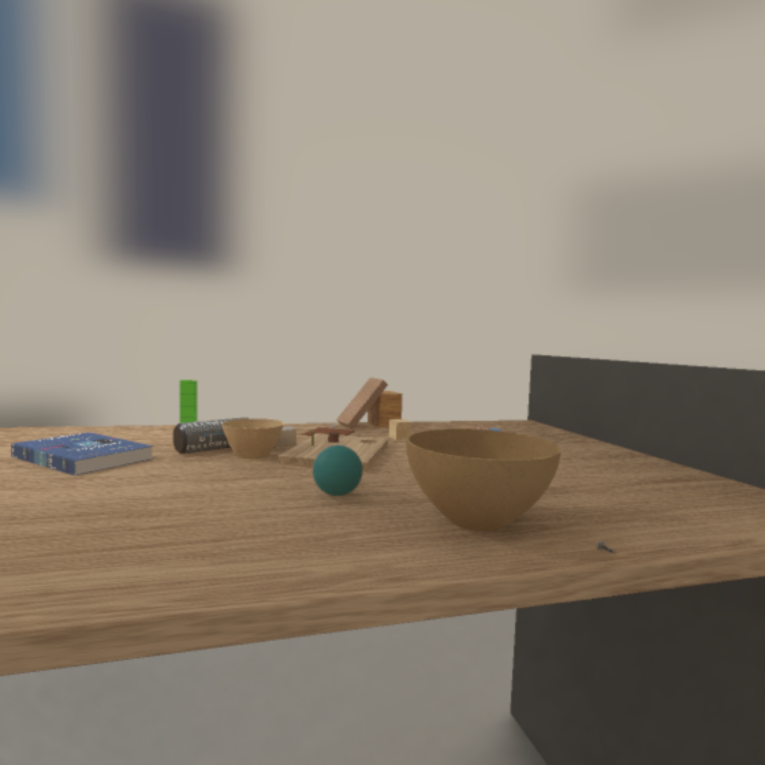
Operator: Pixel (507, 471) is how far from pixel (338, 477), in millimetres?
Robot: Around 228mm
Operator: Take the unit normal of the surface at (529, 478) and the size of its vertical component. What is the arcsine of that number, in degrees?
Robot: Around 14 degrees
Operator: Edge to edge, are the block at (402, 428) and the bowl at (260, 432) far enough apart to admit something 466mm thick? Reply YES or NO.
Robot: NO
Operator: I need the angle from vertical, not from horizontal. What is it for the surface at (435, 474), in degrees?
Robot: Around 17 degrees
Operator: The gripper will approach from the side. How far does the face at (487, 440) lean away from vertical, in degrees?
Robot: Around 9 degrees
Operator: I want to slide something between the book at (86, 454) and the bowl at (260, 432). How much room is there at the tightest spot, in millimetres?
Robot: Around 111mm
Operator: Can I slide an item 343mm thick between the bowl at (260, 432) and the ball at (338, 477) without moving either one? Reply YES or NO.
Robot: NO
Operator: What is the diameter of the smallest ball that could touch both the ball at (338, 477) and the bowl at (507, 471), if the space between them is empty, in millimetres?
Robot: Around 80mm
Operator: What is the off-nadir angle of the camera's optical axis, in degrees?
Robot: Around 85 degrees
